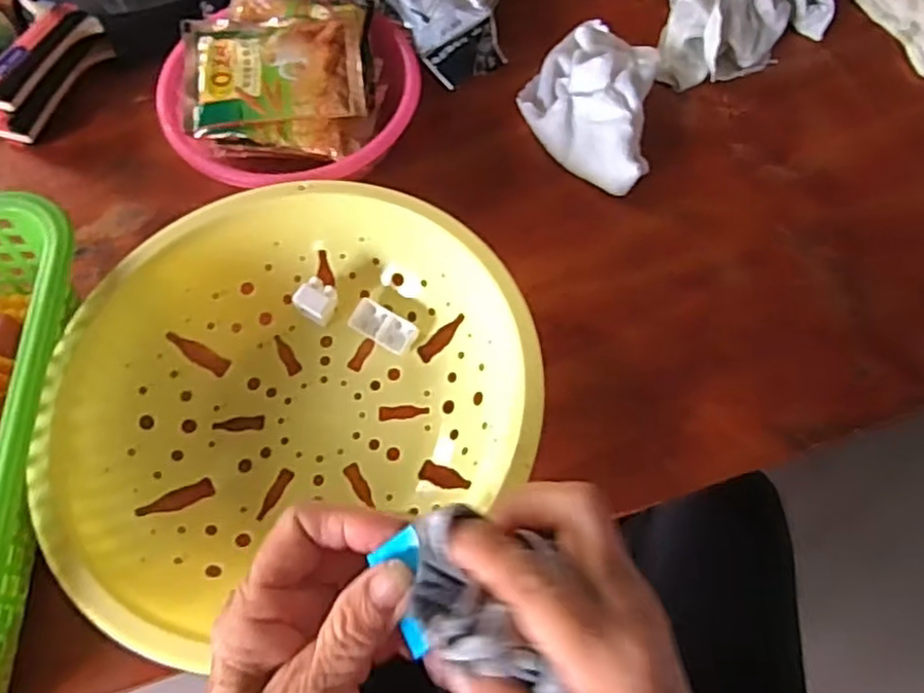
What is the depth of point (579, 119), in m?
0.50
